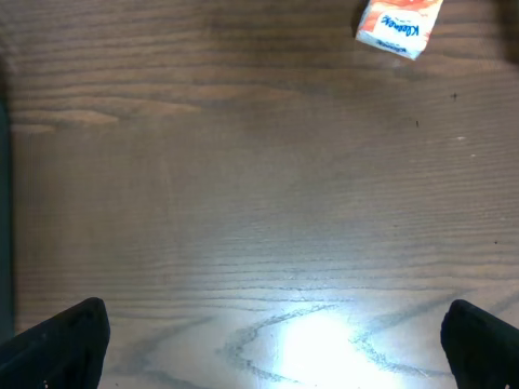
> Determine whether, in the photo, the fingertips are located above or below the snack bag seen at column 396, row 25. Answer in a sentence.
The fingertips appear below the snack bag seen at column 396, row 25 in the photo.
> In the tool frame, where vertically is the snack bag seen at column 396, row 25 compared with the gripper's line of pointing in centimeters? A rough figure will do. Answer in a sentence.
To line the gripper up with the snack bag seen at column 396, row 25 in its own frame, it must move 7 centimetres up.
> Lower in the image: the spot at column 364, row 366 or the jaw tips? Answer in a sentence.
In the image, the spot at column 364, row 366 appears lower than the jaw tips.
